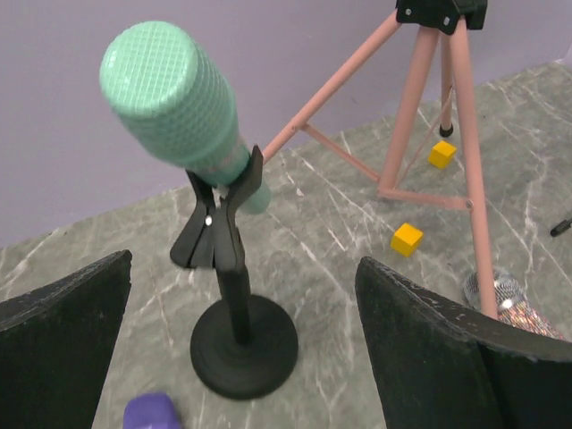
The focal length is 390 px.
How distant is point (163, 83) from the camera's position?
127 mm

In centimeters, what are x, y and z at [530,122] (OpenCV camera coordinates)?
(39.3, -14.8, 64.7)

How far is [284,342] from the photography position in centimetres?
38.5

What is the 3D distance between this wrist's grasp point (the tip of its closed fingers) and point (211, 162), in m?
0.052

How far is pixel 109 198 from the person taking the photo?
1.667 feet

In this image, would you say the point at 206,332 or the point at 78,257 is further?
the point at 78,257

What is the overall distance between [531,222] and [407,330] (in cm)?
49.4

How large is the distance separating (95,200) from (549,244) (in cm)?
57.7

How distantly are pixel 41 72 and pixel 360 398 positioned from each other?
0.450 metres

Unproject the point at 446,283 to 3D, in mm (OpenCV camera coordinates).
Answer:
(180, 78, 448)

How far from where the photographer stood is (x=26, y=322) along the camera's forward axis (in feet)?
0.258

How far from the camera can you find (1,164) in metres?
0.414

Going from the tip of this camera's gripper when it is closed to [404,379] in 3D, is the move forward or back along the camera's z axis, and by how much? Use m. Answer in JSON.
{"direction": "back", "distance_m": 0.046}

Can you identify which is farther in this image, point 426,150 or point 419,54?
point 426,150

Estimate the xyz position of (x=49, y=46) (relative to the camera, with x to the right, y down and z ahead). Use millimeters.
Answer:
(-234, -167, 364)

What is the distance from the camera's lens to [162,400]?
32.4 cm

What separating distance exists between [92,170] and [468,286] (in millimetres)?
459

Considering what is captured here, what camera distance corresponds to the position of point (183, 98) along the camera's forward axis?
0.129 m

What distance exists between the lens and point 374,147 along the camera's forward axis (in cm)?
60.5

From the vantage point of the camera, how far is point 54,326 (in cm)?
9.0

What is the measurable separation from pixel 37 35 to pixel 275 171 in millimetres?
331

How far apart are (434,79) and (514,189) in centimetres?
23.6

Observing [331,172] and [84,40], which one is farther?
[331,172]

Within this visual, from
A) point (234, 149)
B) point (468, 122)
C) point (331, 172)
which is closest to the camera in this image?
point (234, 149)

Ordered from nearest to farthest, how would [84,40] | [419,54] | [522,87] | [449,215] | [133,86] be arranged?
[133,86] → [419,54] → [84,40] → [449,215] → [522,87]

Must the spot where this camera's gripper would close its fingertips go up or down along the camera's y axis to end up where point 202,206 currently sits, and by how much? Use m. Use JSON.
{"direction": "up", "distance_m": 0.023}

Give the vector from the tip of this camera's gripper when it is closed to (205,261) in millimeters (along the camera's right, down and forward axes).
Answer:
(-30, 9, 71)
